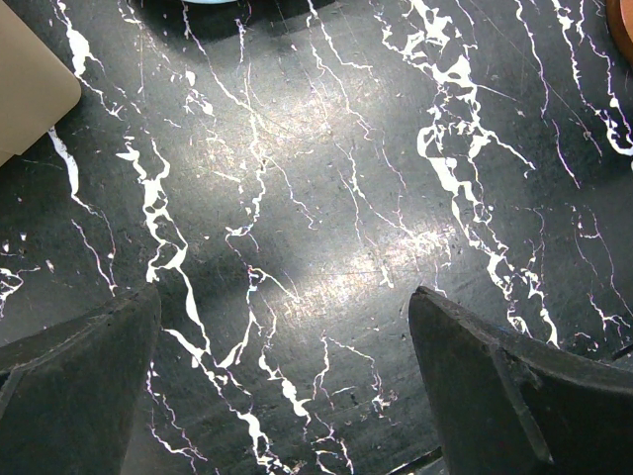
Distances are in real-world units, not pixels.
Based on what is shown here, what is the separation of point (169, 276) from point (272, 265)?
67 mm

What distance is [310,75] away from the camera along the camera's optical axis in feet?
0.925

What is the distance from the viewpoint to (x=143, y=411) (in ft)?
0.891

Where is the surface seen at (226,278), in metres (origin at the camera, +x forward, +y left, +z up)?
(0.278, 0.059, -0.027)

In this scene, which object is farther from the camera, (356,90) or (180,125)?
(356,90)

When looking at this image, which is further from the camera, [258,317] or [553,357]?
[258,317]

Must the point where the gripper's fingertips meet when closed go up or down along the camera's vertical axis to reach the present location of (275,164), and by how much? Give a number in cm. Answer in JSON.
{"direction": "up", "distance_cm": 6.7}

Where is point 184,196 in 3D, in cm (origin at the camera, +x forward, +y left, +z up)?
(27.0, 8.5, 2.6)

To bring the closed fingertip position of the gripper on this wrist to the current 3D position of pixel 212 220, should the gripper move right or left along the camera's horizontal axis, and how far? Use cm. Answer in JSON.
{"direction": "left", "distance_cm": 5.6}

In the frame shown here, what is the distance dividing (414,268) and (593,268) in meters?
0.142

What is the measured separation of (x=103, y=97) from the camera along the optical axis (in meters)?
0.257

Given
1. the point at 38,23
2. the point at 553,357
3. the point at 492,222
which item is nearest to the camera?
the point at 553,357

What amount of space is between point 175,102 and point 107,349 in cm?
20.1

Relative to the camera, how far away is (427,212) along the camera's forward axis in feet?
0.993

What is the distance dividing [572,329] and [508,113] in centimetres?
16.7

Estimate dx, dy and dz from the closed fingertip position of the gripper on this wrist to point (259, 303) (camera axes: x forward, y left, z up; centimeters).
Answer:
(13.4, 2.6, -2.5)

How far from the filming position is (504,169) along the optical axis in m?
0.312

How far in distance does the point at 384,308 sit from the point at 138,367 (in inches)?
7.90

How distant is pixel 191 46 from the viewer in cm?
26.6

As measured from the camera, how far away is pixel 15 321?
25.3 centimetres

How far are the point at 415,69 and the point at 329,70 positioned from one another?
6.0cm

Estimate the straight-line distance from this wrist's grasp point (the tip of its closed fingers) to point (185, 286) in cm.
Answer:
14.5

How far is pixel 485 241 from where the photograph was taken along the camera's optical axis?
0.312 metres

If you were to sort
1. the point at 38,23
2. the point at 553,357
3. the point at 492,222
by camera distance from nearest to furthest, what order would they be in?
the point at 553,357 → the point at 38,23 → the point at 492,222

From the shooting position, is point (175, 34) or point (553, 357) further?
point (175, 34)

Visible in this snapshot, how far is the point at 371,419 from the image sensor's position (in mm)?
303

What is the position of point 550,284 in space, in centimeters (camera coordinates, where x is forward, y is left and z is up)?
(32.4, -17.2, -3.5)
